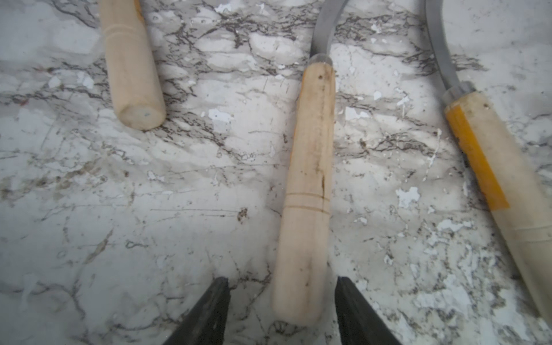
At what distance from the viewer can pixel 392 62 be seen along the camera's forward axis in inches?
5.78

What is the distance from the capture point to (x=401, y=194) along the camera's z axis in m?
0.119

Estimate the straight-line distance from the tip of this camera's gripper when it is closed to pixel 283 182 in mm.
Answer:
51

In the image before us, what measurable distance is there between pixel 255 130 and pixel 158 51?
8.8 centimetres

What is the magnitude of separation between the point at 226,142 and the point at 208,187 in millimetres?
28

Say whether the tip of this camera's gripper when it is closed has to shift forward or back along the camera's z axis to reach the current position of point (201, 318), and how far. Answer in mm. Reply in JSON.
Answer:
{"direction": "back", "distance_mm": 25}

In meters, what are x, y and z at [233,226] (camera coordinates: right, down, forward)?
(-0.025, 0.026, 0.107)

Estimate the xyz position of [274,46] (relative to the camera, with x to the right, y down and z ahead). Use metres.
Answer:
(-0.003, -0.089, 0.142)

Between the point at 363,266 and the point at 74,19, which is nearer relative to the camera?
the point at 363,266

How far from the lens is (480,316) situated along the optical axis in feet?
0.343

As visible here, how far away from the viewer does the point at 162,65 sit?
131mm

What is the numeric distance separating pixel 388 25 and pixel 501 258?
0.560 feet

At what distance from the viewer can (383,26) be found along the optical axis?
6.15 inches

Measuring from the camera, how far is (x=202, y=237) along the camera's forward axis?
0.343ft

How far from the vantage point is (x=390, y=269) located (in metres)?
0.107

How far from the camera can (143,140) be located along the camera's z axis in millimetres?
117

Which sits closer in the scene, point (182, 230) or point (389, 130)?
point (182, 230)

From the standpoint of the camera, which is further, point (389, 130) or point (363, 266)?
point (389, 130)

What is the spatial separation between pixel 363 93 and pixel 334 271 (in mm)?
112

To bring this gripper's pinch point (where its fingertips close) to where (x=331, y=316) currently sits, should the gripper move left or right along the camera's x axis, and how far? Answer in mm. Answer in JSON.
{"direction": "right", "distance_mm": 27}

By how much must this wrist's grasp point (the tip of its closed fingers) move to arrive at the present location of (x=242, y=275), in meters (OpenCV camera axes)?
(-0.019, -0.002, 0.006)

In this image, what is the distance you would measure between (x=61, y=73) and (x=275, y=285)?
0.589 ft

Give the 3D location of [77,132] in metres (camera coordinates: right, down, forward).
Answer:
(-0.120, -0.024, 0.115)

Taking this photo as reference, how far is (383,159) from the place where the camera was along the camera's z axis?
0.409ft

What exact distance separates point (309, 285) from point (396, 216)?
6.7 cm
